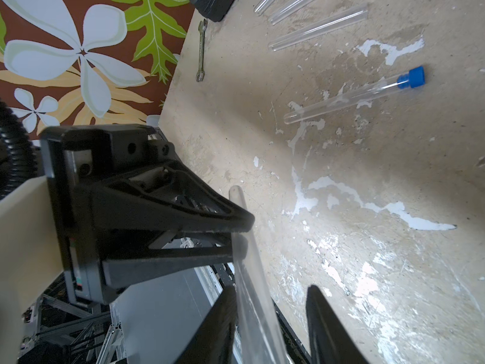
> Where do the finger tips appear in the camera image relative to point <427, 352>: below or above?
In the camera image, the finger tips are above point <427, 352>.
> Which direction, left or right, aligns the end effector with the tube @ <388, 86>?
It's right for the tube @ <388, 86>.
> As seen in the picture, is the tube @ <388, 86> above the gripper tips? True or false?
True.
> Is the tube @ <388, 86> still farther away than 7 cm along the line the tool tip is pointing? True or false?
true
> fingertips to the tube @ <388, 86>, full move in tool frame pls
It's 12.2 cm right, 7.5 cm up and 16.8 cm forward.
